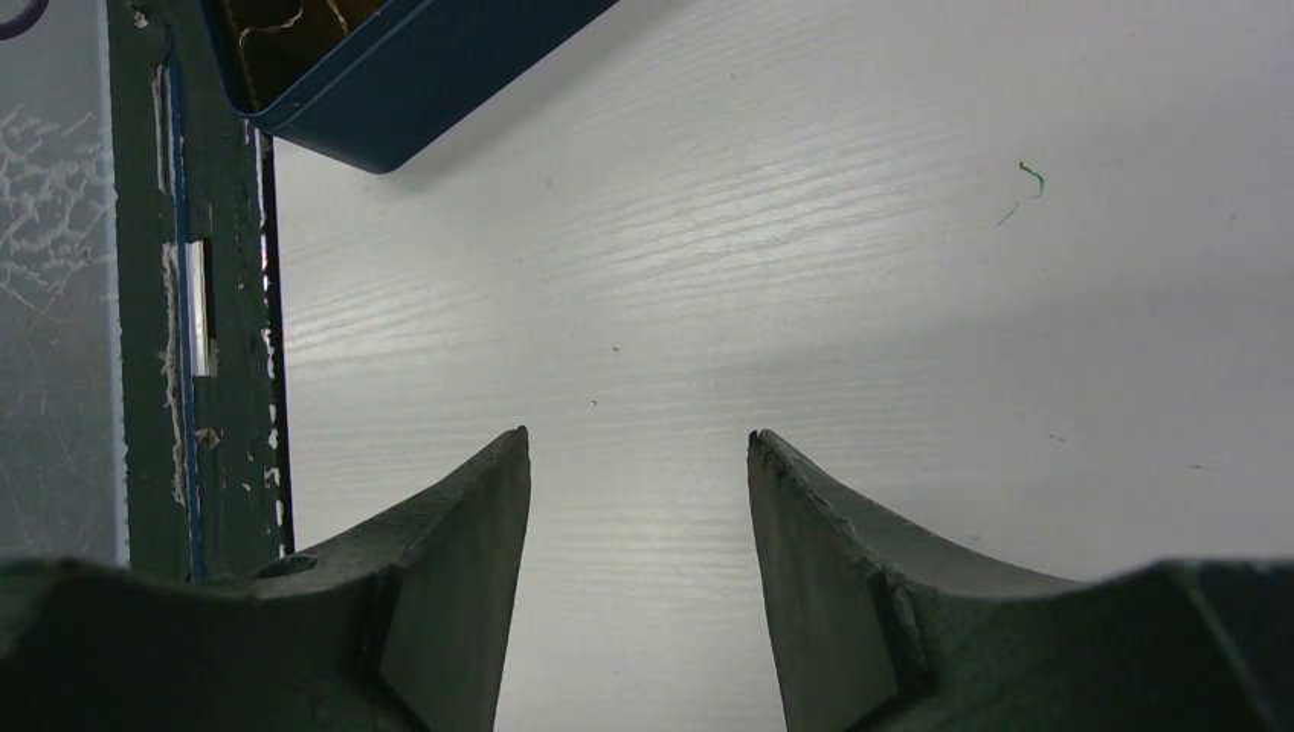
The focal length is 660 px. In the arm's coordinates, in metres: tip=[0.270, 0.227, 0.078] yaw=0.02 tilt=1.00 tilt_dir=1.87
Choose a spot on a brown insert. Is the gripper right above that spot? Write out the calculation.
Brown insert: pixel (289, 31)
Where the gripper would land: (725, 431)
Offset right in the image ≈ -0.162 m
Offset up in the image ≈ 0.152 m
Image right, in the arm's axes = (cos(yaw), sin(yaw)) = (cos(0.02), sin(0.02)) = (1.000, 0.020)
Image up, in the arm's axes = (-sin(yaw), cos(yaw)) = (-0.020, 1.000)
Move = offset right × image right + offset up × image up = -0.162 × (1.000, 0.020) + 0.152 × (-0.020, 1.000) = (-0.165, 0.149) m
Target = tip + move = (0.270, 0.227) + (-0.165, 0.149) = (0.105, 0.376) m
Length of the move = √((-0.165)² + 0.149²) = 0.222 m
Lined up (within 0.02 m)? 0.222 ≥ 0.02, so no
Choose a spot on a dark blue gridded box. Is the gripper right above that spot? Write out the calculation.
Dark blue gridded box: pixel (353, 77)
Where the gripper would land: (725, 431)
Offset right in the image ≈ -0.116 m
Offset up in the image ≈ 0.120 m
Image right, in the arm's axes = (cos(yaw), sin(yaw)) = (cos(0.02), sin(0.02)) = (1.000, 0.020)
Image up, in the arm's axes = (-sin(yaw), cos(yaw)) = (-0.020, 1.000)
Move = offset right × image right + offset up × image up = -0.116 × (1.000, 0.020) + 0.120 × (-0.020, 1.000) = (-0.118, 0.118) m
Target = tip + move = (0.270, 0.227) + (-0.118, 0.118) = (0.152, 0.345) m
Length of the move = √((-0.118)² + 0.118²) = 0.167 m
Lined up (within 0.02 m)? 0.167 ≥ 0.02, so no
